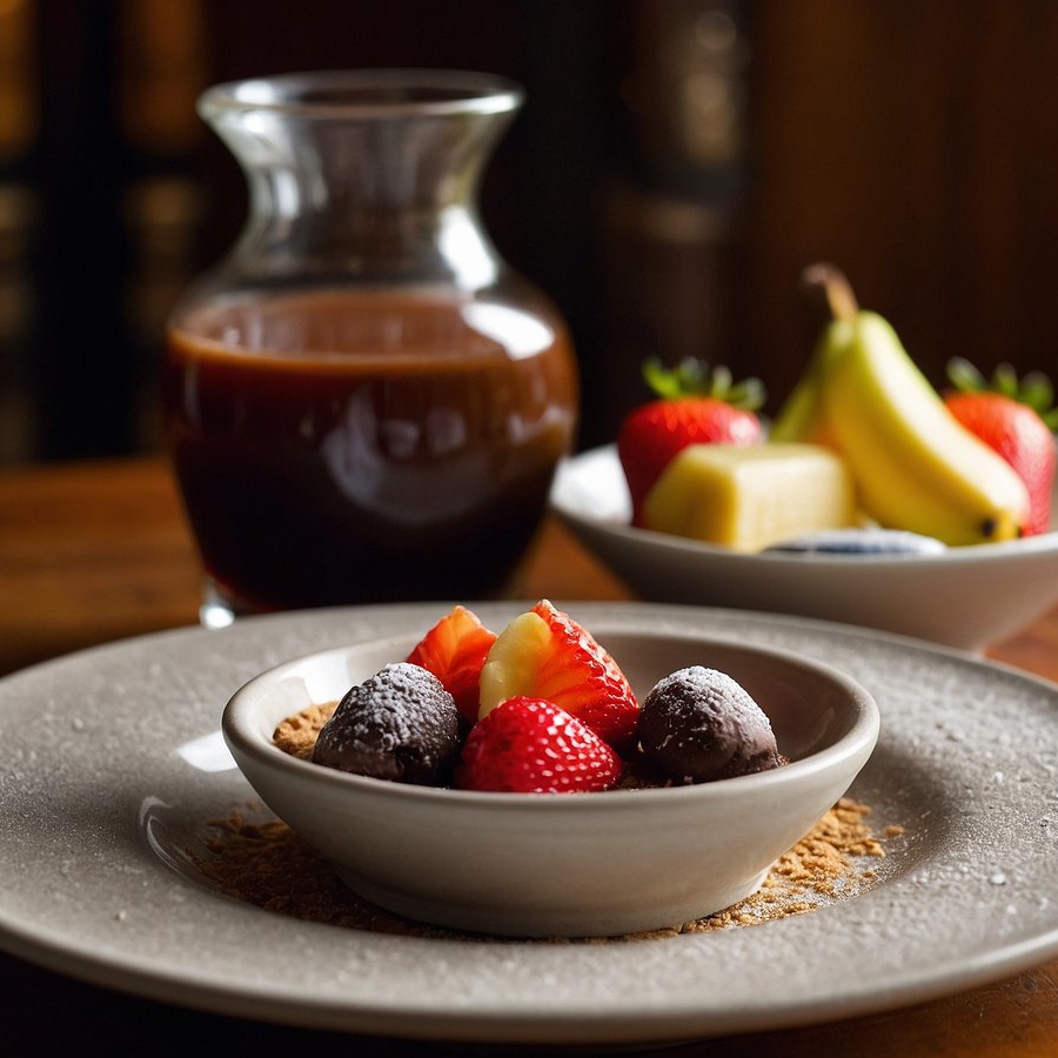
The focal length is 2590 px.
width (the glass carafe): 10.2 cm
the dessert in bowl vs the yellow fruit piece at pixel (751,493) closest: the dessert in bowl
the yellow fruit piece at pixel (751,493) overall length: 5.3 cm
